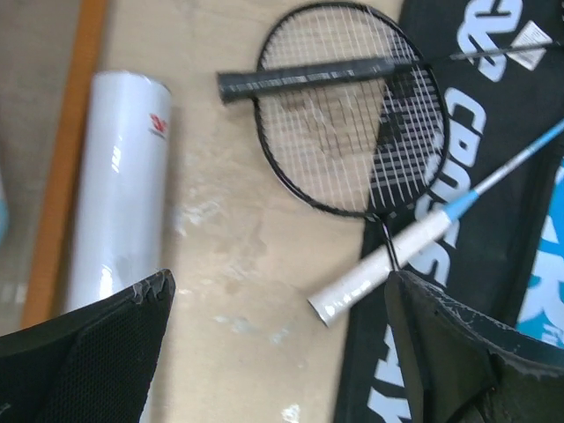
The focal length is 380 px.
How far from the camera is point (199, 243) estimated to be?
14.12 inches

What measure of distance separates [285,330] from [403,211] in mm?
168

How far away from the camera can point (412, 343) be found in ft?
0.39

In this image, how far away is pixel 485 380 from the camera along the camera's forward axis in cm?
7.2

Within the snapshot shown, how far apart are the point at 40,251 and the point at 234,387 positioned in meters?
0.20

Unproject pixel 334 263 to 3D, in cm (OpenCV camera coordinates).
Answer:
(5.2, 5.1, 37.0)

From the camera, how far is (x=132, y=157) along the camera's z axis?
0.31m

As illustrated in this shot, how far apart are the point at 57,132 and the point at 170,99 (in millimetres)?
100

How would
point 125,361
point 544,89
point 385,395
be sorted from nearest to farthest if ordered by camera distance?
1. point 125,361
2. point 385,395
3. point 544,89

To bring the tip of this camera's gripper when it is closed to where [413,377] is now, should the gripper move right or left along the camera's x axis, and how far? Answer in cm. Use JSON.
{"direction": "right", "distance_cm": 4.0}

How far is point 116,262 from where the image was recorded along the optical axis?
0.943ft

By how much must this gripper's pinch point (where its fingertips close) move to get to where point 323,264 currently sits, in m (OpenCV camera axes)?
(0.039, 0.026, 0.220)

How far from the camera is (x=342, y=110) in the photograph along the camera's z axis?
15.52 inches

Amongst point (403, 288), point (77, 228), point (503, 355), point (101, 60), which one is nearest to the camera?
point (503, 355)

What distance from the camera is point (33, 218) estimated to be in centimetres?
34.1

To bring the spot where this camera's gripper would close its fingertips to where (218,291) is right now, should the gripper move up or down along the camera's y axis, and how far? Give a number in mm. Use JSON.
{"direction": "down", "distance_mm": 47}

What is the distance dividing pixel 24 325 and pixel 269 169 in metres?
0.24

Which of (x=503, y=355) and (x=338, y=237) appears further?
(x=338, y=237)

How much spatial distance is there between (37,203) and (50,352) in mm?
319

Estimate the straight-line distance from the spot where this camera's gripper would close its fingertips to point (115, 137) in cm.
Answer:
22.2

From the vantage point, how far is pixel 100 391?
0.304 feet

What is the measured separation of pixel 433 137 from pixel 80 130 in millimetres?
344

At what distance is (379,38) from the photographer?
0.43 metres

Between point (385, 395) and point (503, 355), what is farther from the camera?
point (385, 395)

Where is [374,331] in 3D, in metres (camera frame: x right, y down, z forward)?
(0.088, 0.115, 0.354)

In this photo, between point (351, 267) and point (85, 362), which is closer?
point (85, 362)

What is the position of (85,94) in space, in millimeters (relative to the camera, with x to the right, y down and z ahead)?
(-174, -104, 349)
